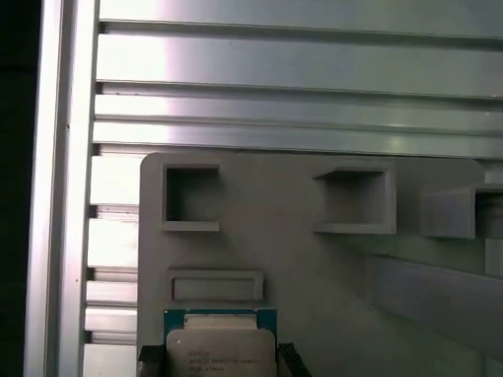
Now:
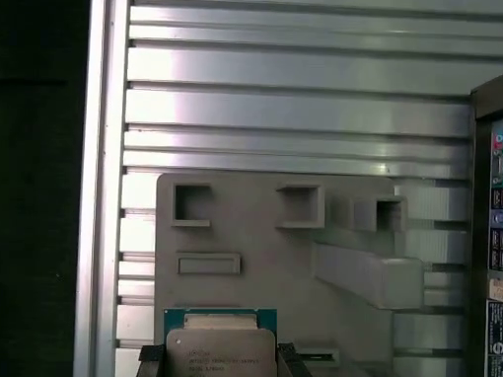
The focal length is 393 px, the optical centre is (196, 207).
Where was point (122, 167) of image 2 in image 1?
[92, 145]
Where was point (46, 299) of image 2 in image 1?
hidden
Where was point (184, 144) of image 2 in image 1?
[181, 112]
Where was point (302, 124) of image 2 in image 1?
[350, 84]
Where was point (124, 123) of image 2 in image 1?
[95, 83]
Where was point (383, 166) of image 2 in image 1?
[466, 144]
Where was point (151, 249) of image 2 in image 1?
[132, 263]
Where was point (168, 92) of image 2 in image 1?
[156, 38]
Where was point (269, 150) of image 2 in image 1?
[303, 121]
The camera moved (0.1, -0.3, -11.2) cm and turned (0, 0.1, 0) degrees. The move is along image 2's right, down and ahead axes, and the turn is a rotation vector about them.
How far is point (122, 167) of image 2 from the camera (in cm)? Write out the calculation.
Same point in image 1: (92, 145)
Lens distortion: small
With the camera's turn undone = (92, 145) rotated by (0, -0.1, 0) degrees = (91, 145)
Disparity in x = 91 - 122 = -31 px
Pixels from centre = 91 - 196 = -105 px
Depth = (focal length × move right - pixels from centre × move ahead) / disparity = (393 × 0.1 - (-105) × (-11.2)) / (-31) = (39.3 - 1176) / (-31) = -1136.7 / (-31) = 36.7 cm
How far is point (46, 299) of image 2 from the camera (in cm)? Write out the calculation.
Same point in image 1: hidden, so can't triangulate
Depth by eye ≈ 118.8 cm
